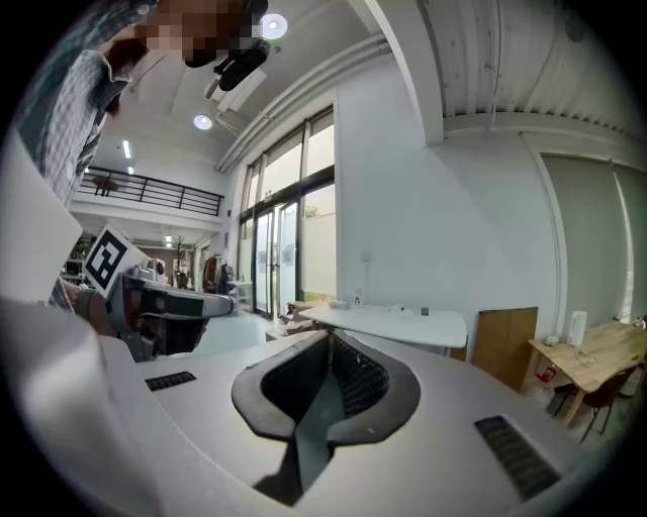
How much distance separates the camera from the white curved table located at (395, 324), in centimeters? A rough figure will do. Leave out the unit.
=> 87
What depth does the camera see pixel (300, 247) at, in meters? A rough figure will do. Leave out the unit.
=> 2.56
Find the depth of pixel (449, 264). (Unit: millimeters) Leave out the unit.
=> 1123
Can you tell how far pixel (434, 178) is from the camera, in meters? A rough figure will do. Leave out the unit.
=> 1.21
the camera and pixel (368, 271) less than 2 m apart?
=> yep
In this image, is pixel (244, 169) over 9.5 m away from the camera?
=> nope
